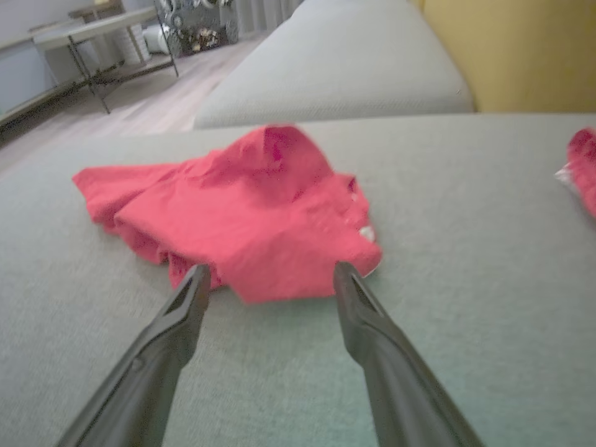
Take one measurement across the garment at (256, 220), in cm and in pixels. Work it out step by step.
Actual span ≈ 19.4 cm
Edge pixels: (132, 249), (364, 195)
Span in the image = √((364 − 132)² + (249 − 195)²) = 238 px
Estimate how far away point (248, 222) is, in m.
0.19
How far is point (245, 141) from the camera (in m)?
0.21
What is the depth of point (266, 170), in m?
0.22
